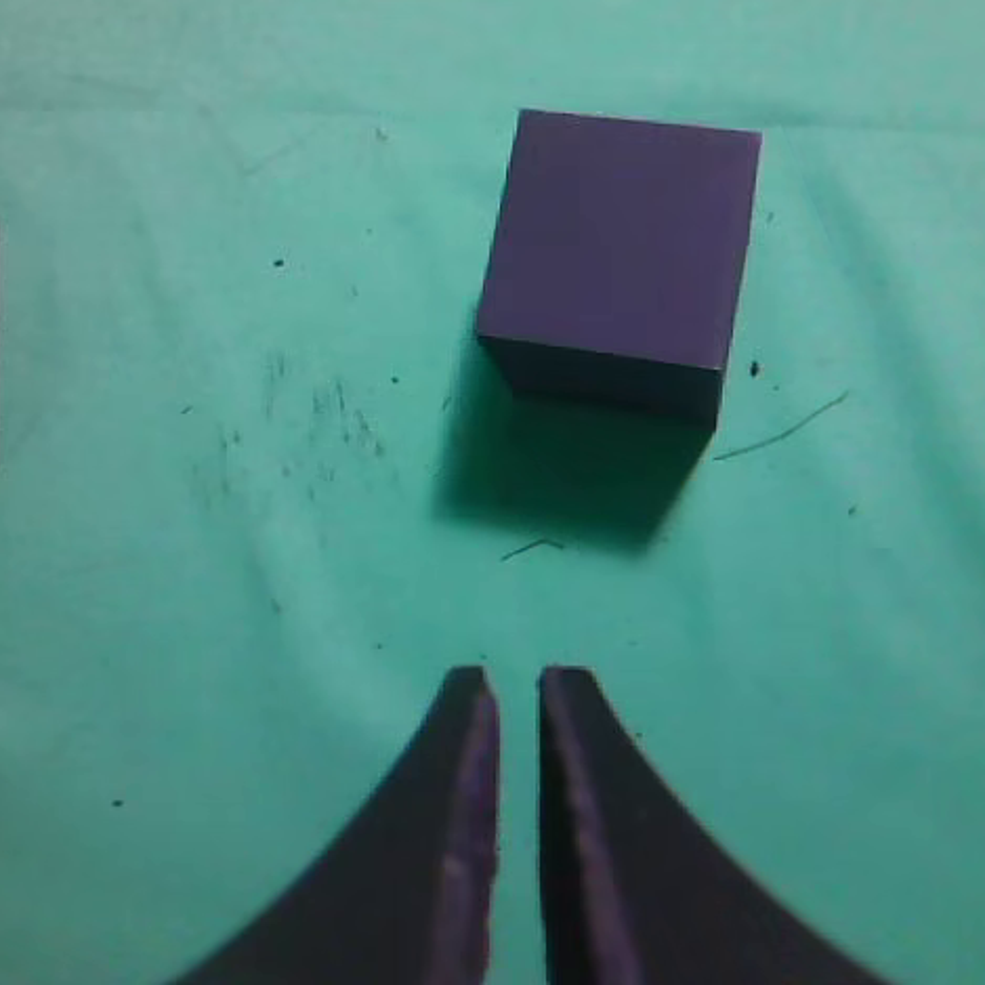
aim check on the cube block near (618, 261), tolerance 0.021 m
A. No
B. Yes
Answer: A
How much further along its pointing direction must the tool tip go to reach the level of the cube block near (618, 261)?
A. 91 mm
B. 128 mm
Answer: B
